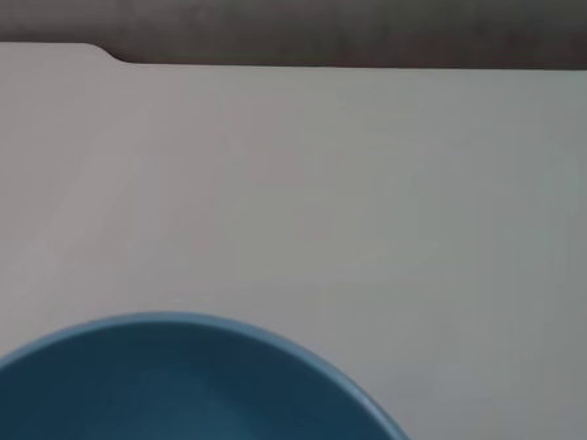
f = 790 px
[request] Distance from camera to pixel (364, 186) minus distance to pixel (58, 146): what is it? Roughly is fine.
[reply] -8 centimeters.
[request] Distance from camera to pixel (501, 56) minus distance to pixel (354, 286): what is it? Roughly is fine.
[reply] 13 centimeters.
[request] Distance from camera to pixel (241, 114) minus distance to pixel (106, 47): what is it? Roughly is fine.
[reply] -11 centimeters.
